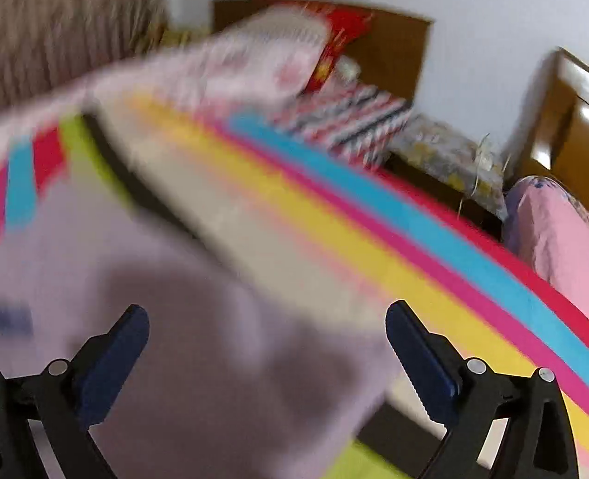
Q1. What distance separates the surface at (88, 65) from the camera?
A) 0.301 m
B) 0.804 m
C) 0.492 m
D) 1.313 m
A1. D)

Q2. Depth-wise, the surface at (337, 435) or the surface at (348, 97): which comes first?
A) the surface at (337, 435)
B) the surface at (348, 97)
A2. A)

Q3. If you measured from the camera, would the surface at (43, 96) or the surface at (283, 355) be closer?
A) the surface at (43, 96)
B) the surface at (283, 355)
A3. B)

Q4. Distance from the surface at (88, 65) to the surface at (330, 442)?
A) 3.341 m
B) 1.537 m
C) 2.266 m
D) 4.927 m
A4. C)

